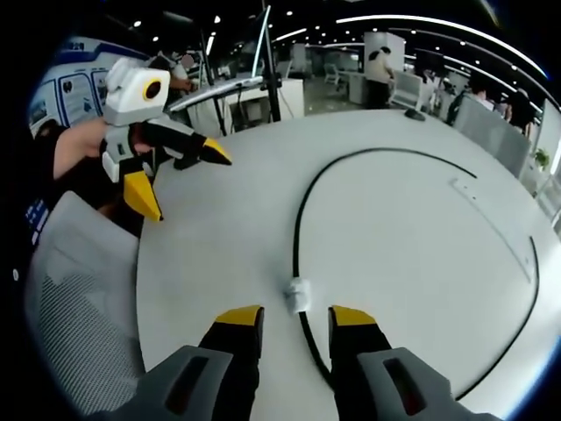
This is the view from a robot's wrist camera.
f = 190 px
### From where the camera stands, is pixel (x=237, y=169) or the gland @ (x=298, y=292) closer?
the gland @ (x=298, y=292)

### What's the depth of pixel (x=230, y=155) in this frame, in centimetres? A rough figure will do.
39 cm

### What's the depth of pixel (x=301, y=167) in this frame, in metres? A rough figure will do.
0.33 m

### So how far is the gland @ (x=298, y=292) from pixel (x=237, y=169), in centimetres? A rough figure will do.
27 cm

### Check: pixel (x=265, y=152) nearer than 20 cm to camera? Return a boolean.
false

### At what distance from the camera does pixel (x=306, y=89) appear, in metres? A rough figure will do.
4.10 m

